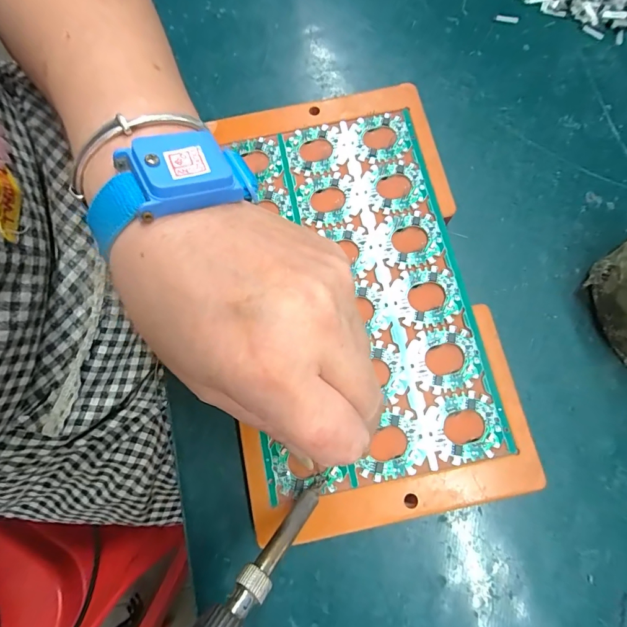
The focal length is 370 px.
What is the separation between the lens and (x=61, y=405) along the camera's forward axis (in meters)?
0.255

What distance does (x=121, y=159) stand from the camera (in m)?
0.132

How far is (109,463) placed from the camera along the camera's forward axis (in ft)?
0.983

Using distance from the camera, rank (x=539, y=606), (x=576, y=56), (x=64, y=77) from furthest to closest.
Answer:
(x=576, y=56) → (x=539, y=606) → (x=64, y=77)

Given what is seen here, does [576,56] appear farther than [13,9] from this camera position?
Yes

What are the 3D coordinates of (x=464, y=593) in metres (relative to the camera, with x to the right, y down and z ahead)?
(0.073, 0.136, 0.181)

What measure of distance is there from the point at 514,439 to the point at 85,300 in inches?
10.46

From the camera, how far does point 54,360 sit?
0.801 ft

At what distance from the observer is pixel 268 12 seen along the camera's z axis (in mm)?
268

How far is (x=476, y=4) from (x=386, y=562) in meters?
0.361

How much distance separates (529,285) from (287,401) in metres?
0.174

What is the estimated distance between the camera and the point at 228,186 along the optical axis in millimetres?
135

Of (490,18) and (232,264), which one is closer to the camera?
(232,264)

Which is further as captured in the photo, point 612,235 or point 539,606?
point 612,235

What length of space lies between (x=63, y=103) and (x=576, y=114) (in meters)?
0.291

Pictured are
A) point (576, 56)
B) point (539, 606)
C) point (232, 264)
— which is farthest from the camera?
point (576, 56)

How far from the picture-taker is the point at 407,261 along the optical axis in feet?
0.668

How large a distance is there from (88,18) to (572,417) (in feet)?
0.968

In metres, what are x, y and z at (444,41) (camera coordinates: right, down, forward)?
(0.091, -0.189, 0.260)

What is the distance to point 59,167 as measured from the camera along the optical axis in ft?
0.813

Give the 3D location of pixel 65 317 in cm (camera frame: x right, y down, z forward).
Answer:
(-15.9, 0.3, 24.1)

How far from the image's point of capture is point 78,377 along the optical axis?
0.257 m

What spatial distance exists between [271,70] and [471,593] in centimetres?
32.9
